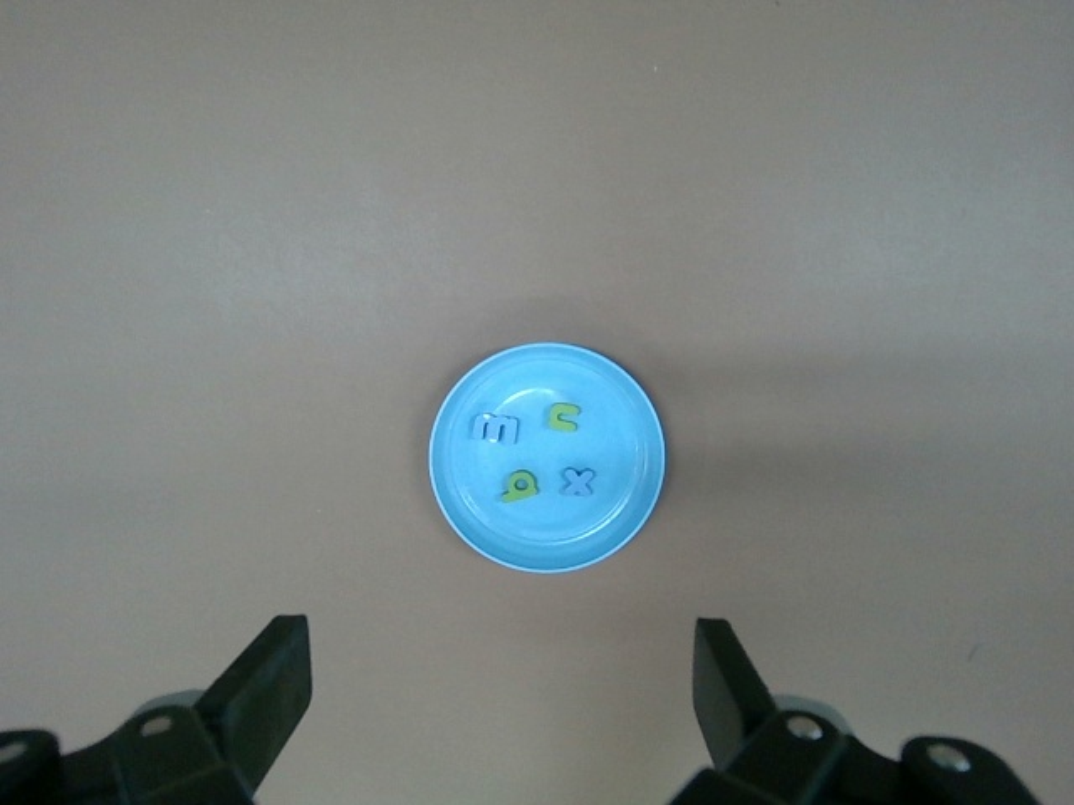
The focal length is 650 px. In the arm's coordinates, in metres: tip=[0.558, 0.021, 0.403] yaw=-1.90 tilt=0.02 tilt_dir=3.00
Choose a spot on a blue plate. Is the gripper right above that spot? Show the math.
Blue plate: at (546, 445)
Going straight down, the gripper lands at: (529, 429)
Offset right in the picture ~ 0.014 m
Offset up in the picture ~ -0.014 m
Picture right, in the arm's axes = (cos(yaw), sin(yaw)) = (cos(-1.90), sin(-1.90)) = (-0.323, -0.946)
Picture up, in the arm's axes = (-sin(yaw), cos(yaw)) = (0.946, -0.323)
Move = offset right * picture right + offset up * picture up = 0.014 * (-0.323, -0.946) + (-0.014) * (0.946, -0.323) = (-0.018, -0.009) m
Goal = tip + move = (0.558, 0.021) + (-0.018, -0.009) = (0.540, 0.012) m
Distance to move = sqrt((-0.018)**2 + (-0.009)**2) = 0.02012 m
Lined up (within 0.02 m)? 0.02012 >= 0.02, so no
